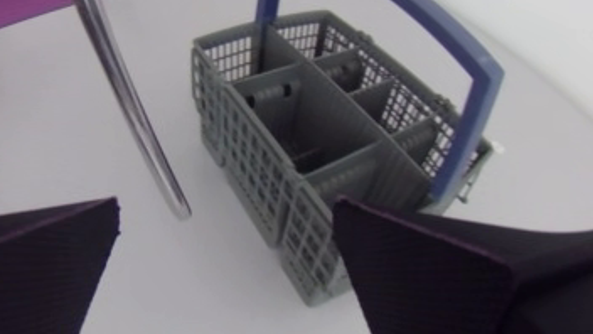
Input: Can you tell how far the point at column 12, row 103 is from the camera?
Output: 0.376 m
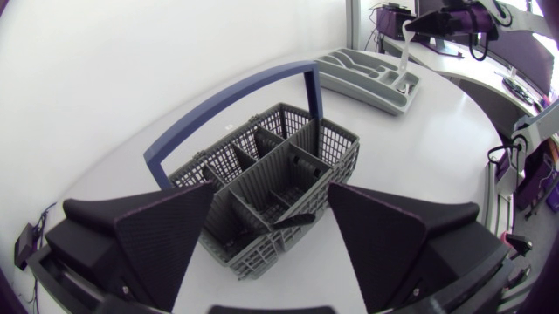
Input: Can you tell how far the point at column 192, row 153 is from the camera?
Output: 0.444 m
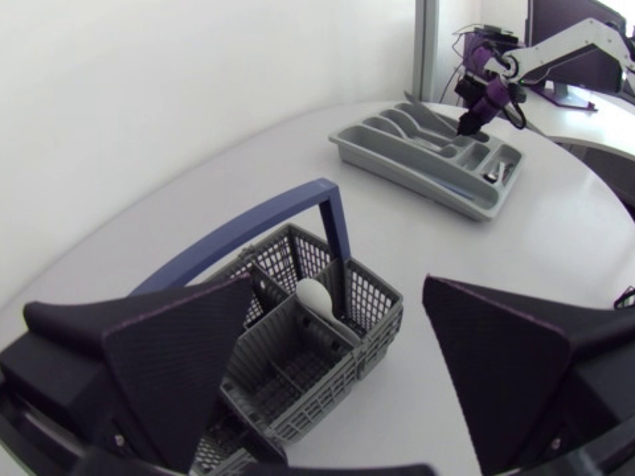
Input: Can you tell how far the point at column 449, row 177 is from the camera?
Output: 0.520 m
